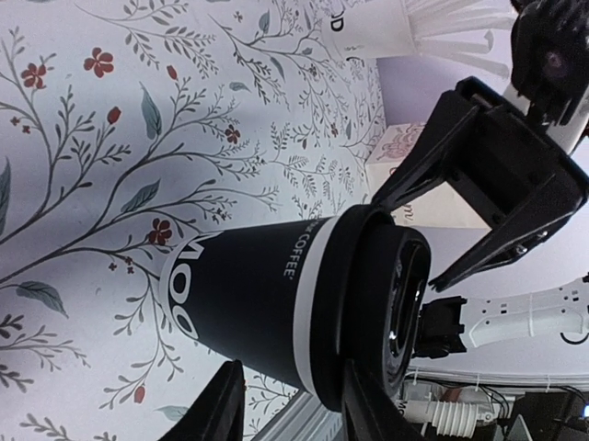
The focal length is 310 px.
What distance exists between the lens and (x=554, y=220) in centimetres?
11.1

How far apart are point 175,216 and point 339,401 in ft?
0.420

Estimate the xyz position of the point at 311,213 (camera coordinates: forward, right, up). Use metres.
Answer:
(0.305, 0.019, 0.003)

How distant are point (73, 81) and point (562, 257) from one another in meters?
0.785

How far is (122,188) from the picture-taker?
0.140 metres

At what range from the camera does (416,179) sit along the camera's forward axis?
0.149 metres

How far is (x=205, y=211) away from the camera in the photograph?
189mm

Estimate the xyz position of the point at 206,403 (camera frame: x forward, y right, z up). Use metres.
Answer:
(0.066, -0.021, -0.046)

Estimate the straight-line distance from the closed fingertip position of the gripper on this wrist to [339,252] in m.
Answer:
0.043

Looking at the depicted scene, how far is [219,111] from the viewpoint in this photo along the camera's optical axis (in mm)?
199

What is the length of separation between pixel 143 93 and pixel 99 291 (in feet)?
0.345

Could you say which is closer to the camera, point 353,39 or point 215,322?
point 215,322

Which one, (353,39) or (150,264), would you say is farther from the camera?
(353,39)

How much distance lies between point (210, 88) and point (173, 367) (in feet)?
0.577

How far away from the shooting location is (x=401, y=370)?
4.51 inches

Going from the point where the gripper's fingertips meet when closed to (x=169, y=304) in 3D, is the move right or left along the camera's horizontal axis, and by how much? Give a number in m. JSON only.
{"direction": "left", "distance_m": 0.063}

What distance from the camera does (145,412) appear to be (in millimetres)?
139

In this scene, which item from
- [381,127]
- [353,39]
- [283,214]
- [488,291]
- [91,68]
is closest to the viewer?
[91,68]

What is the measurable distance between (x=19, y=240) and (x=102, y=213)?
0.043 m

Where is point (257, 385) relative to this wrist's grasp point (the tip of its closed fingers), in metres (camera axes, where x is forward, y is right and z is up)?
(0.131, -0.028, -0.083)

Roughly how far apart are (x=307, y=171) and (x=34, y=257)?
242mm

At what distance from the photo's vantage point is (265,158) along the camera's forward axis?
0.242 metres

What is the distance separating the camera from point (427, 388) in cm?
72.4

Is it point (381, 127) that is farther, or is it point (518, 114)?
point (381, 127)

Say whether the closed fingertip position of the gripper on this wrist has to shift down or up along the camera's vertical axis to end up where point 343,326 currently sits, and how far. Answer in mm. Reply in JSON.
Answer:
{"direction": "up", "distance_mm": 17}

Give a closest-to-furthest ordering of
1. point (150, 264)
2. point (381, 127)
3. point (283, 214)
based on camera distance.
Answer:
point (150, 264) < point (283, 214) < point (381, 127)

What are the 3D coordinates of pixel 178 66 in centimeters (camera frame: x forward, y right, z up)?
(16.7, -6.9, 9.1)
